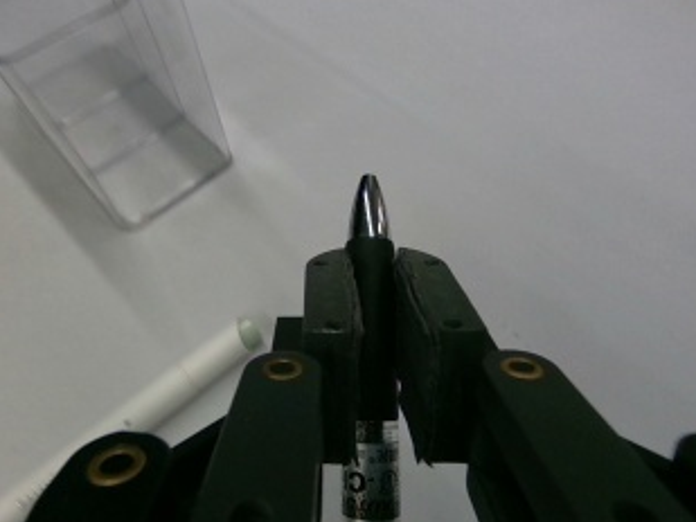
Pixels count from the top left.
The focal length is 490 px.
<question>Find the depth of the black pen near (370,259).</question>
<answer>I'd say 3.9 inches.</answer>
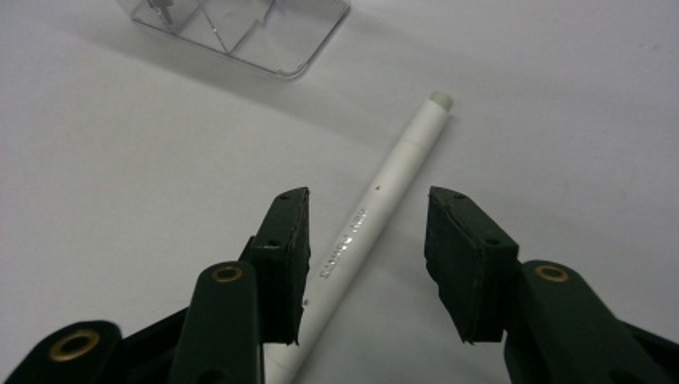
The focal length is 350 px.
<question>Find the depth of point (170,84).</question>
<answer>I'd say 7.1 inches.</answer>
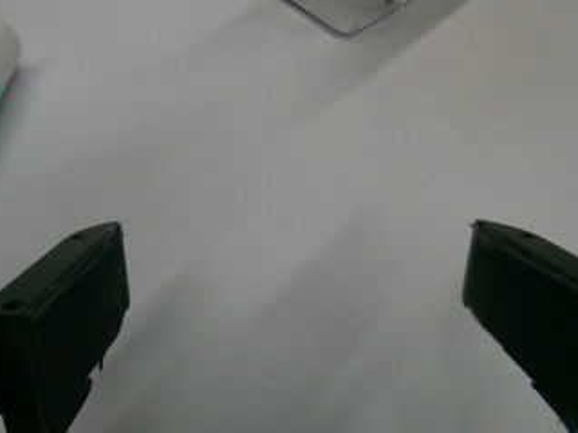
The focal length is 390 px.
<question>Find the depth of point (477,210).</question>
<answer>I'd say 6.1 inches.</answer>
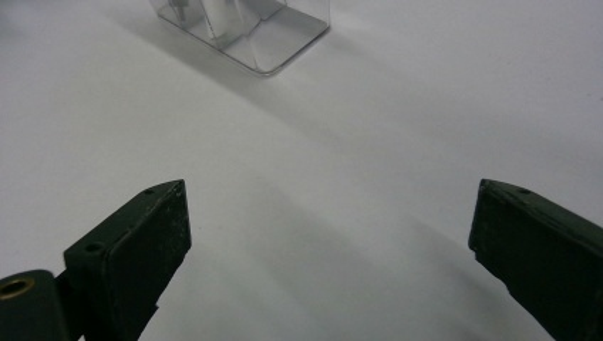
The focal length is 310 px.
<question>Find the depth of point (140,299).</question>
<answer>I'd say 2.6 inches.</answer>
